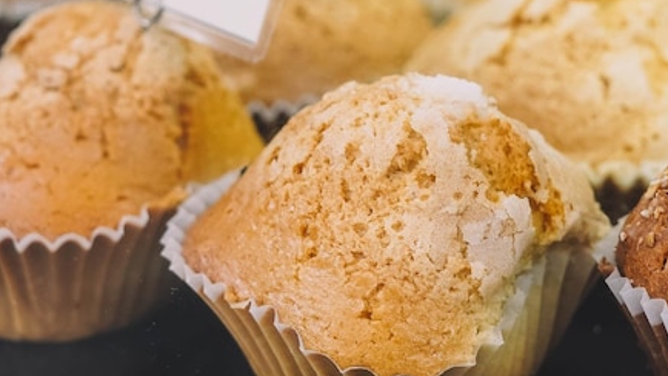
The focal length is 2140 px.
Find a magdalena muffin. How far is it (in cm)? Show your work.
Position in the image: (394, 253)
Edges: (182, 278), (607, 225)
Size in the image = √((607 - 182)² + (278 - 225)²) = 428 px
Physical size ≈ 8.2 cm
Distance = focal length × physical size / size in the image = 2140 × 8.2 / 428 = 41.0 cm
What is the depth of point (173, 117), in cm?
45.9
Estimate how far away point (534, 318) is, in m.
0.423
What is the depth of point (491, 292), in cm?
40.6
